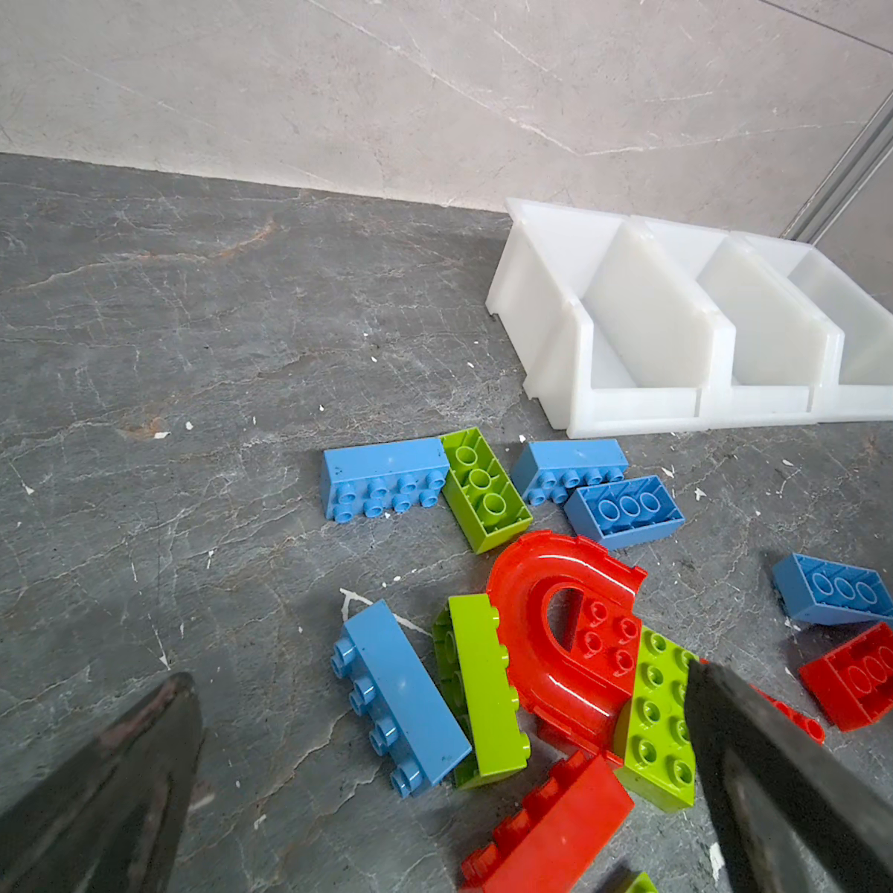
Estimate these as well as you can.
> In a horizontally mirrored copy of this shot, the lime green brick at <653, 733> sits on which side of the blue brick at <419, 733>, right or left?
Left.
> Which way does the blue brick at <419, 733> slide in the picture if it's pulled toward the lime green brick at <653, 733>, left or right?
Right.
